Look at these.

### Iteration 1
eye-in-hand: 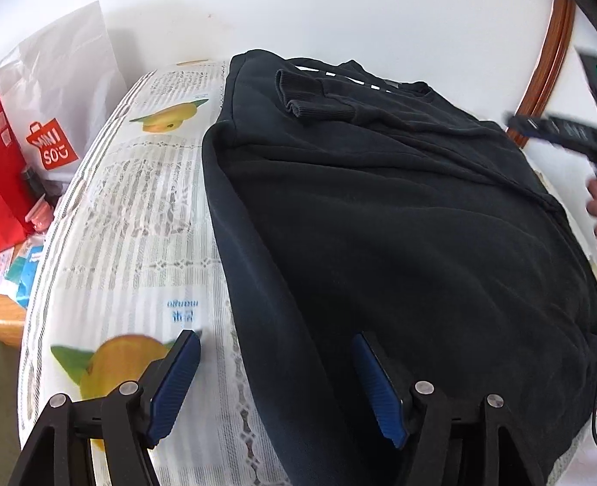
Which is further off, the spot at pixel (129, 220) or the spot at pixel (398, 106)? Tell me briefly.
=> The spot at pixel (398, 106), by depth.
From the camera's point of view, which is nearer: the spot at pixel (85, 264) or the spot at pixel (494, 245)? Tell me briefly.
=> The spot at pixel (85, 264) is nearer.
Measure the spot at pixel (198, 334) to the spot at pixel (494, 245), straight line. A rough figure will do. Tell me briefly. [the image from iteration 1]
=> About 21 centimetres, straight-line.
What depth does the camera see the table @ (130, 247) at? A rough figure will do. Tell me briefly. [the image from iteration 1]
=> 13 centimetres or so.

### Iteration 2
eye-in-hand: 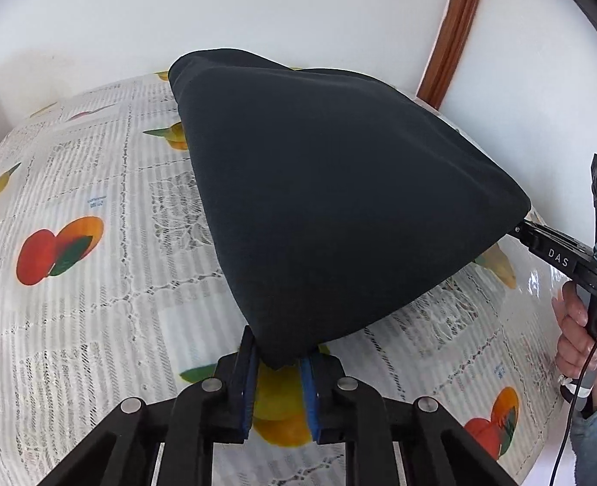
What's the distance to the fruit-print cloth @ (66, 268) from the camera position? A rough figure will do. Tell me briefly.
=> Depth: 12 centimetres.
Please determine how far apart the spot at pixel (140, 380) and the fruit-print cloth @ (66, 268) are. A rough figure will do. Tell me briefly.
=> It comes to 9 centimetres.
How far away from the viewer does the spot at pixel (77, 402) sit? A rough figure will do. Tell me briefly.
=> Maybe 8 centimetres.
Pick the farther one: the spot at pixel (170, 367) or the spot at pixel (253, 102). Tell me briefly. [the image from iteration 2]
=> The spot at pixel (253, 102) lies farther out.
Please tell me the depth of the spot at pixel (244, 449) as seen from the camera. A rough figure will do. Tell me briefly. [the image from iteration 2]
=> Close to 9 centimetres.
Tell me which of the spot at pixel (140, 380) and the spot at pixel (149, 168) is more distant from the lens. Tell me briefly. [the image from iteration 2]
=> The spot at pixel (149, 168) is the farther one.
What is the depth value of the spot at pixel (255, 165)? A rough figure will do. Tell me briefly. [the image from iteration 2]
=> Somewhere near 13 centimetres.
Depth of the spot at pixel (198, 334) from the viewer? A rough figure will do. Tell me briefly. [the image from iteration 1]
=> About 11 centimetres from the camera.
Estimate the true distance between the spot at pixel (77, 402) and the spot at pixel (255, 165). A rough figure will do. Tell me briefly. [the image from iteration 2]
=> I get 15 centimetres.
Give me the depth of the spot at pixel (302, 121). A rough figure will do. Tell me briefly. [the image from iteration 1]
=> Close to 21 centimetres.
